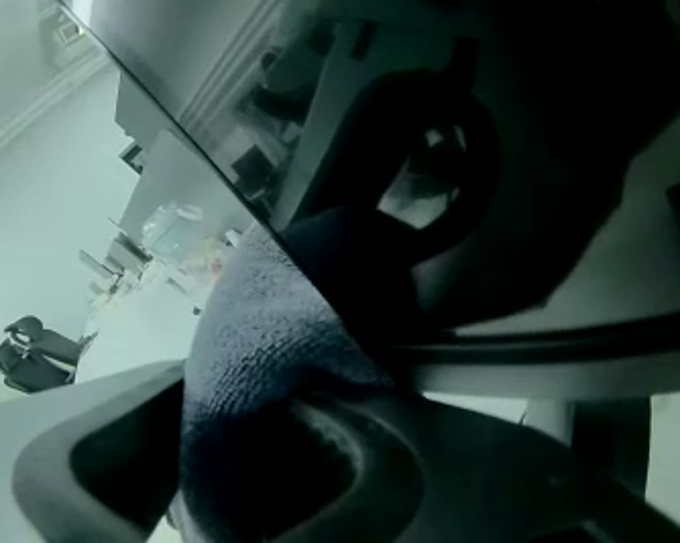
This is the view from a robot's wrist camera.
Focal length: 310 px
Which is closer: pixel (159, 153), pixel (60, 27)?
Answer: Pixel (159, 153), by the look of it.
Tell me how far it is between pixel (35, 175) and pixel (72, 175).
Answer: It comes to 0.44 meters.
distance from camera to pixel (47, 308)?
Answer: The depth is 2.30 meters.
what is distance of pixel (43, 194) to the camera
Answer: It's about 2.23 meters away.
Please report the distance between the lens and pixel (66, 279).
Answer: That's 2.45 meters.
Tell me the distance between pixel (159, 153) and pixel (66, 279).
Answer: Estimated: 3.32 meters.
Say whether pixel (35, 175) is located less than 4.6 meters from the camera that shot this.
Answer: yes
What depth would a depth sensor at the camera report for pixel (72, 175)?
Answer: Its depth is about 2.46 meters.
